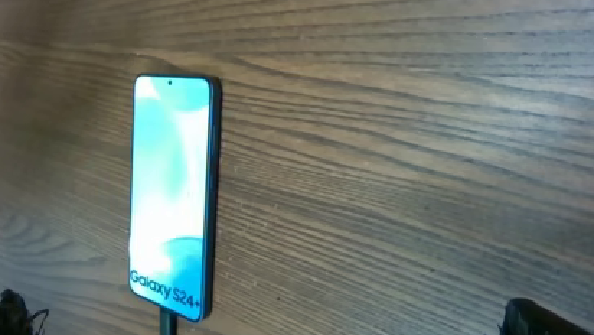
the spot at 72,176 to the spot at 302,256 depth separation: 11.4 centimetres
the spot at 3,26 to the spot at 457,189 depth separation: 20.4 centimetres
the spot at 59,55 to the spot at 565,178 depth separation: 18.1 centimetres
depth reading for the spot at 127,133: 33.6 centimetres
